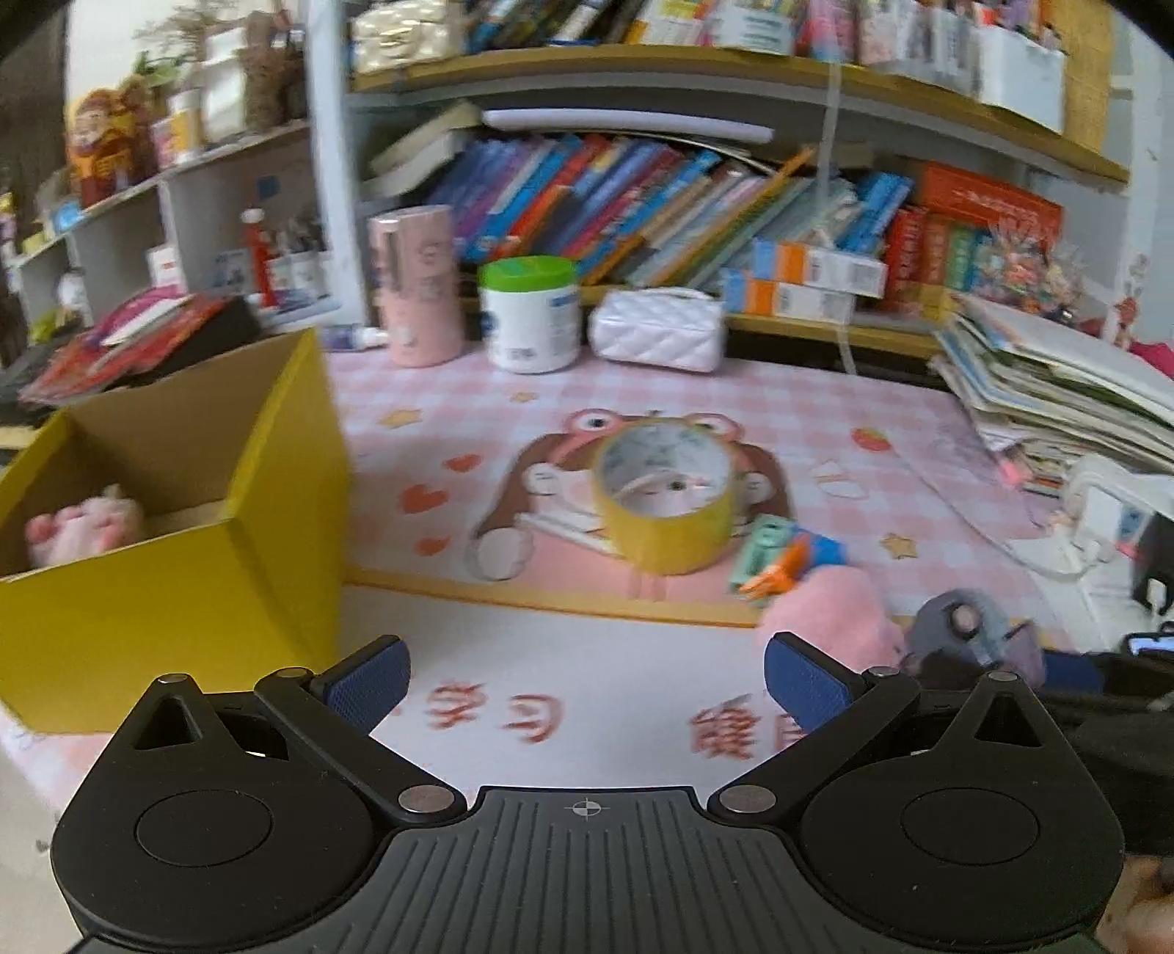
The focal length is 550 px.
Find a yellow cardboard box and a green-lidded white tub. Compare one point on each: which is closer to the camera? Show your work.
Yellow cardboard box: at (243, 528), depth ~ 17.1 cm
Green-lidded white tub: at (527, 312), depth ~ 48.9 cm
Comparison: 17.1 < 48.9
Answer: yellow cardboard box
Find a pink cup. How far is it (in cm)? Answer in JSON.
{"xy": [414, 282], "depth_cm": 50.1}
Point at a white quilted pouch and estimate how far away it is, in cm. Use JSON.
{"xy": [657, 326], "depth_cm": 50.0}
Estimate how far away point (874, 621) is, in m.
0.219
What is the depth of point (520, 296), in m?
0.481
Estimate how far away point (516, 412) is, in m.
0.469
